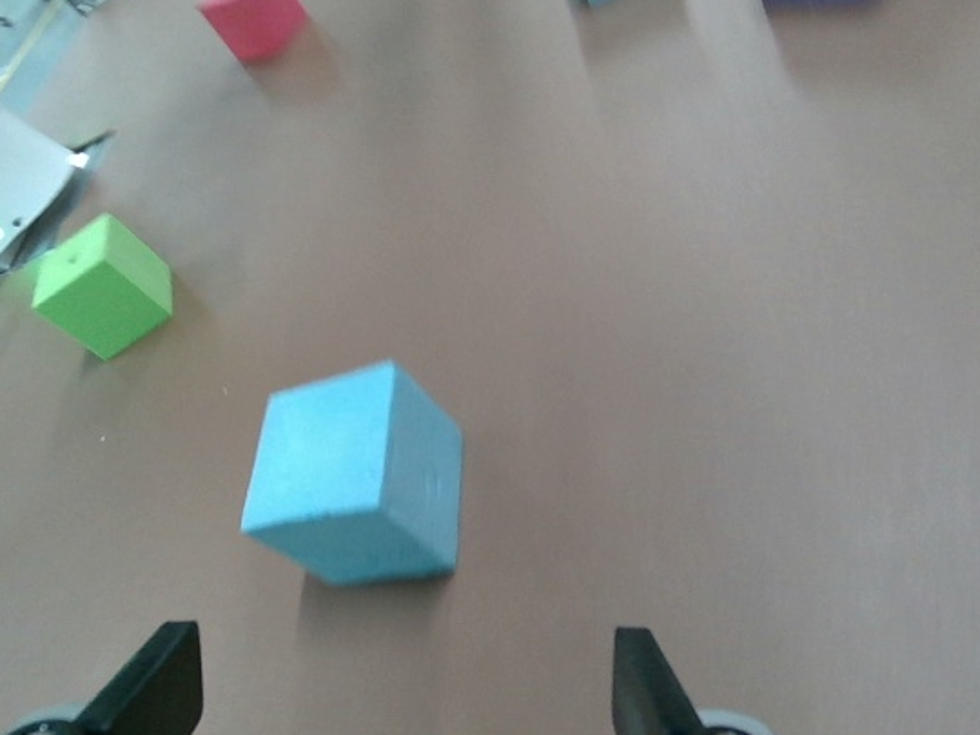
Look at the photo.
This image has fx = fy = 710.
Operator: If something moved straight from the lens to each object at the same pace, which trip, to the dark pink cube at pixel (251, 9) or the block at pixel (352, 496), would be slower?
Robot: the dark pink cube
Operator: Lowering the maximum range of a depth filter until one of the block at pixel (352, 496) or the dark pink cube at pixel (251, 9) is dropped, which goes first?
Robot: the dark pink cube
Operator: The dark pink cube at pixel (251, 9) gets reached by a sideways scan starting at the image centre if the scan goes which way, right or left?
Robot: left
